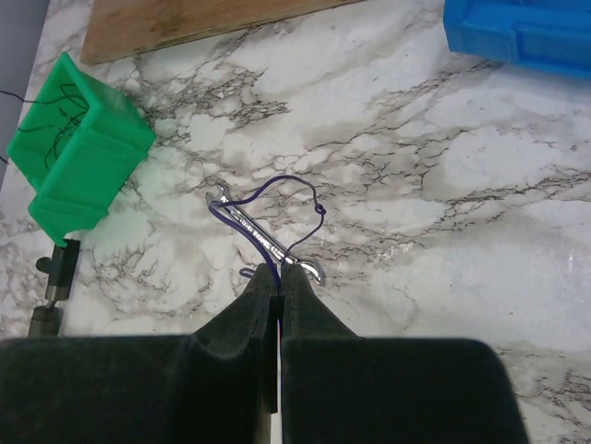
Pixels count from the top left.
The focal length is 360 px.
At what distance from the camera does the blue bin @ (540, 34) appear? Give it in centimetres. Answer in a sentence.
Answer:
The range from the camera to the blue bin @ (540, 34) is 18.8cm.
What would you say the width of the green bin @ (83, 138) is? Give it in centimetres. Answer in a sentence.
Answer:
Side to side, the width of the green bin @ (83, 138) is about 13.2cm.
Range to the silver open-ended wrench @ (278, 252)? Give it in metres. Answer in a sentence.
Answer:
The z-distance from the camera to the silver open-ended wrench @ (278, 252) is 0.305m.
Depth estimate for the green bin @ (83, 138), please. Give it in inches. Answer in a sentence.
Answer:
The estimated depth of the green bin @ (83, 138) from the camera is 13.8in.
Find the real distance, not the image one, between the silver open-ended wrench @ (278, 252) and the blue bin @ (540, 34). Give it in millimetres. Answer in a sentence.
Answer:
The silver open-ended wrench @ (278, 252) and the blue bin @ (540, 34) are 222mm apart.
